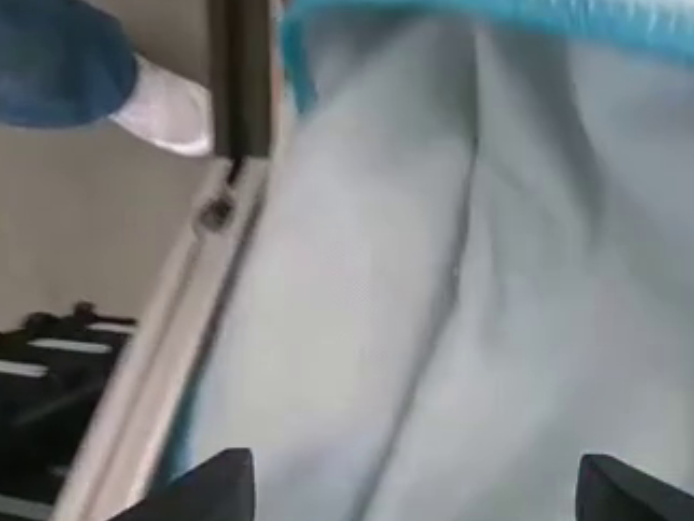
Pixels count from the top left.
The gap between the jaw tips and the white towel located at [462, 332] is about 3.0 centimetres.
